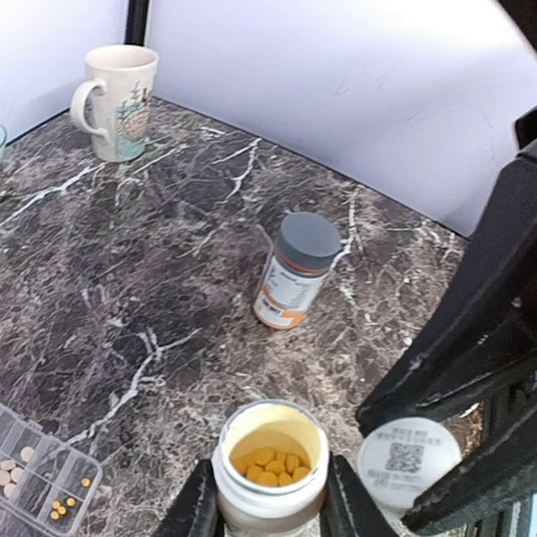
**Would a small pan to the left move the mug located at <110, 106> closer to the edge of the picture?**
no

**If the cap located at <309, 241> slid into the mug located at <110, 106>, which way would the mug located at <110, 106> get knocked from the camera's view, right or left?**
left

